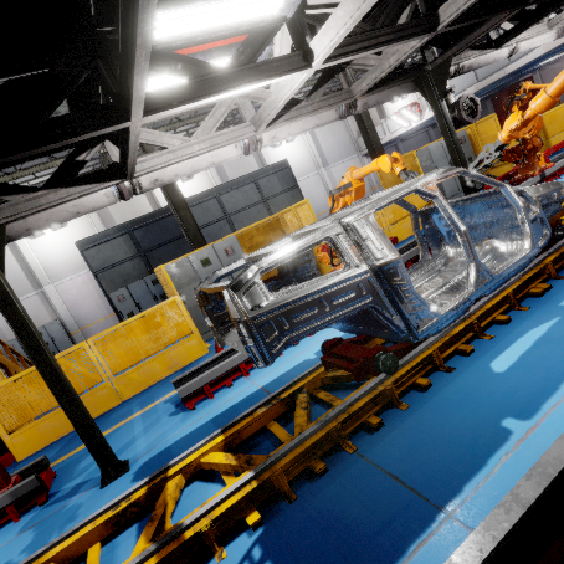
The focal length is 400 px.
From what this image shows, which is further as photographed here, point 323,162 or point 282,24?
point 323,162

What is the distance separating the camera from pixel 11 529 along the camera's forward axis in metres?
5.26

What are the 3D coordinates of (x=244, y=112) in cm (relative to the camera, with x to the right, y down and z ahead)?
(-55, -257, 610)

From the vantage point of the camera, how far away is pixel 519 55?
1856cm

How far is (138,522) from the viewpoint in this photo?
159 inches

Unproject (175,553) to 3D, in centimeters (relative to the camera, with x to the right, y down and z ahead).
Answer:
(-81, 211, 317)

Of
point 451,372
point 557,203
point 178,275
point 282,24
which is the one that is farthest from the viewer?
point 178,275

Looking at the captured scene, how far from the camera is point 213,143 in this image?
5960mm

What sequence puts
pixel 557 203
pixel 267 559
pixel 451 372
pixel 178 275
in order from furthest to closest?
1. pixel 178 275
2. pixel 557 203
3. pixel 451 372
4. pixel 267 559

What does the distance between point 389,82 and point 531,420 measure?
6.41 m

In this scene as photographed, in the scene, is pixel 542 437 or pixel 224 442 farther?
pixel 224 442

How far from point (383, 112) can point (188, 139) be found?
1247 inches

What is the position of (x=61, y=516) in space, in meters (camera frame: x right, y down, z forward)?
(-2.60, 2.79, 4.96)

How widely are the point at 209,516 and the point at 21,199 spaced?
4.25m

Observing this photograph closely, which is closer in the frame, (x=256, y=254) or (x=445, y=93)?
(x=256, y=254)

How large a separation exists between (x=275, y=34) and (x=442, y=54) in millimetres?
4597

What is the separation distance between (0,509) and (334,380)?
4.62m

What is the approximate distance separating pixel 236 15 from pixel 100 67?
50.4 inches

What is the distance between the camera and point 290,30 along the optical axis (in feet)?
14.0

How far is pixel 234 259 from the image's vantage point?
10905 mm

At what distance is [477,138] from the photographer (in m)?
14.0

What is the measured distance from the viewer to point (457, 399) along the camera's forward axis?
3.41m

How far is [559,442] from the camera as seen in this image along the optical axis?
202 cm
